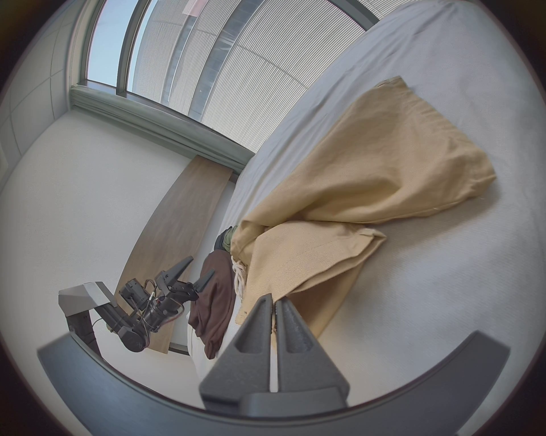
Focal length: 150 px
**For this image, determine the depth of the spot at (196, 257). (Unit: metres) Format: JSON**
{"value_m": 0.895}

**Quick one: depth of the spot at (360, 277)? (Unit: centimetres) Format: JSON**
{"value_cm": 12.2}

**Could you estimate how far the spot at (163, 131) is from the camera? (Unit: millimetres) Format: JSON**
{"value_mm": 995}

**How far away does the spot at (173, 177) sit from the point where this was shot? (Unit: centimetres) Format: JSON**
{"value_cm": 109.7}

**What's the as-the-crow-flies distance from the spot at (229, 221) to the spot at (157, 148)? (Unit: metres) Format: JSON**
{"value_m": 1.154}

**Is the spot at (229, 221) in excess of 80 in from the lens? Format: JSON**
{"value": false}

